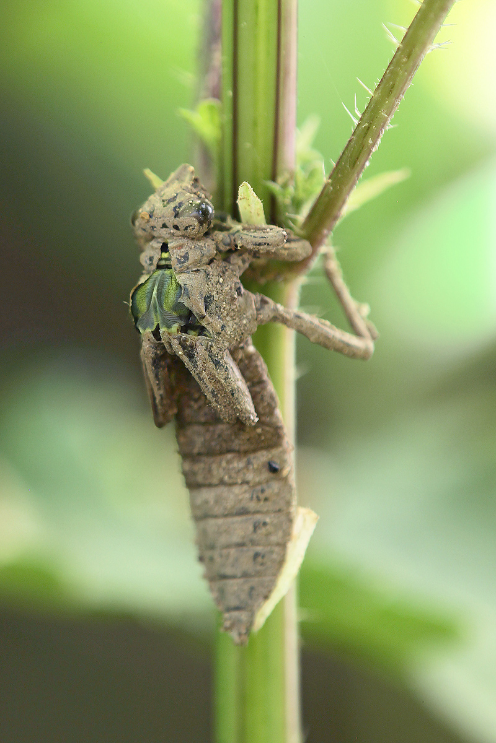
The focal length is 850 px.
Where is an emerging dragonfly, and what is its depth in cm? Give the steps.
Pixel: (227, 384)
Endpoints: (186, 165), (260, 621)
Span in pixels = √((260 - 186)² + (621 - 165)²) = 462 px
Physical span ≈ 2.9 cm
Depth = focal length · physical span / span in pixels = 850 · 2.9 / 462 = 5.3 cm
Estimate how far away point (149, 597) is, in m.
0.07
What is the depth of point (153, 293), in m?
0.05
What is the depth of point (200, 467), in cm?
5.7
